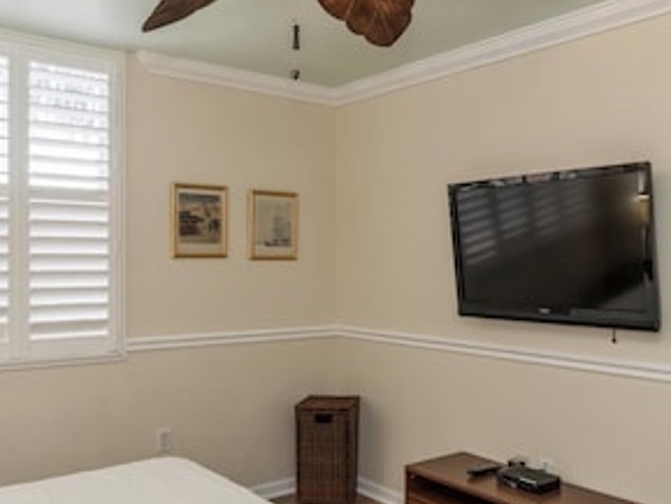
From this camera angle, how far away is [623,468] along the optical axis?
9.54 ft

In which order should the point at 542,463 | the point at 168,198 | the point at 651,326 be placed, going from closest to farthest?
the point at 651,326, the point at 542,463, the point at 168,198

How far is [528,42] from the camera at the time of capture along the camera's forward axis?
332 cm

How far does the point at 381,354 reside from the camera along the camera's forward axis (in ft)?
13.9

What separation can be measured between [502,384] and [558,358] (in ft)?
1.23

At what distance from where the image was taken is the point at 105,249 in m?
3.73

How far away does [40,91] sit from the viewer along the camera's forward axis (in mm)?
3586

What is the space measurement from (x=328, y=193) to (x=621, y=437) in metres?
2.37

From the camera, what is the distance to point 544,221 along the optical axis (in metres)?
3.11

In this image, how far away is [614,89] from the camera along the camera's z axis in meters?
2.99

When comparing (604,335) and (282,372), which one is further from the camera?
(282,372)

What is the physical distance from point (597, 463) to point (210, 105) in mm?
2757

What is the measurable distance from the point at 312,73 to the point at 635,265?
220 cm

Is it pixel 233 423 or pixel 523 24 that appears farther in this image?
pixel 233 423

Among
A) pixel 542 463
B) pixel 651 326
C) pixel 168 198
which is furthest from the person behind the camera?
pixel 168 198

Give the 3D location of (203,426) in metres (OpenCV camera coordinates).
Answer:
(-0.74, 0.98, 4.02)

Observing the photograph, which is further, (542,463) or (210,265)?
(210,265)

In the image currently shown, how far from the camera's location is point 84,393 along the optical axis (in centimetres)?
366

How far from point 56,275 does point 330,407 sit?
1638 millimetres

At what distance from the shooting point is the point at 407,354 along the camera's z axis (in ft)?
13.3

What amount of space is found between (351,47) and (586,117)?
1.24 m

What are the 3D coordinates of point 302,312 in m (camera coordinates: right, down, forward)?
(-0.19, 0.38, 4.44)

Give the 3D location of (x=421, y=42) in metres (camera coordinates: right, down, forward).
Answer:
(0.44, -1.04, 3.57)
